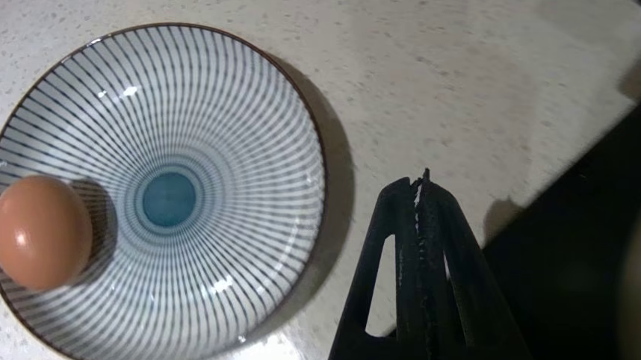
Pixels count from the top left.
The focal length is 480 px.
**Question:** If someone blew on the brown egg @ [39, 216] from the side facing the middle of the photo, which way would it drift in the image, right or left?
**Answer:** left

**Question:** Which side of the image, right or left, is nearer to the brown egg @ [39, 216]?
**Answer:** left

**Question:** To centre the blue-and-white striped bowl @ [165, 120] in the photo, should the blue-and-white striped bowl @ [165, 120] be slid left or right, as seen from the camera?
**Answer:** right

